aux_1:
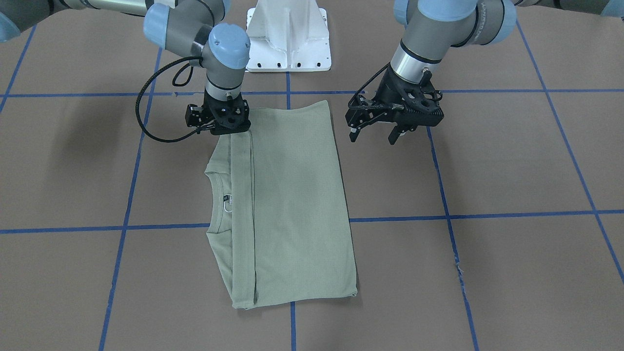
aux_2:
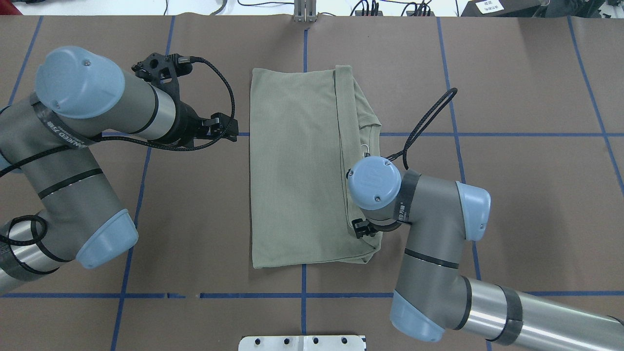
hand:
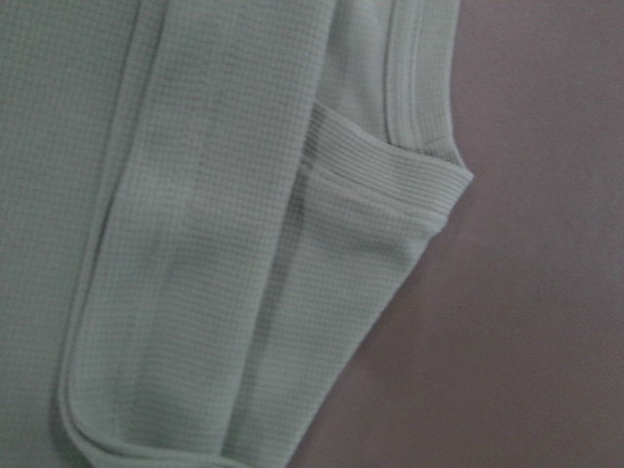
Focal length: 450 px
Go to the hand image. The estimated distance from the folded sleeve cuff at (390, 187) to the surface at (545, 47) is 9.0 cm.
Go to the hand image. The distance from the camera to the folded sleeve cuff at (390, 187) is 16.2 cm.
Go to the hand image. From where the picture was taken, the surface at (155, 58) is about 13.7 cm away.
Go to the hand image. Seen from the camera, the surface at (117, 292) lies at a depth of 14.1 cm.
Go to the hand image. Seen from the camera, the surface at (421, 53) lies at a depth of 16.5 cm.
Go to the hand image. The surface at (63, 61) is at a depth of 13.3 cm.
